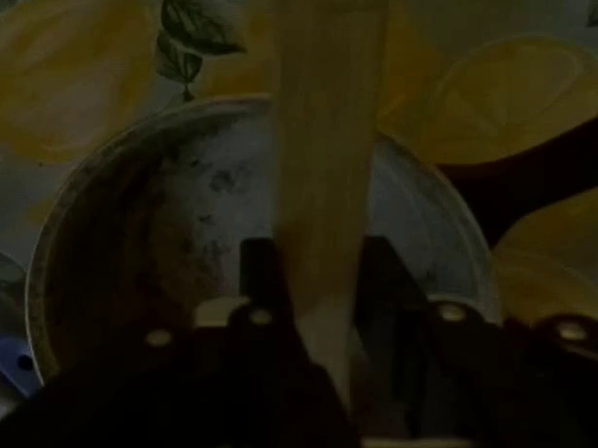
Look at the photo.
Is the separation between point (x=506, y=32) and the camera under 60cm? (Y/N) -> Y
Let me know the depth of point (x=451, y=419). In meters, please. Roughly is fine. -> That's 0.11m.
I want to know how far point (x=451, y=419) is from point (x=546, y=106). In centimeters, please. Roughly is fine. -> Around 20cm, point to point.
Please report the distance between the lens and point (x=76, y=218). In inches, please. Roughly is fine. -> Somewhere near 10in.
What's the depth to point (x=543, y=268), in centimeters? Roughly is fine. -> Estimated at 30cm.
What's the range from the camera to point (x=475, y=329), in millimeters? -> Looks like 129mm.
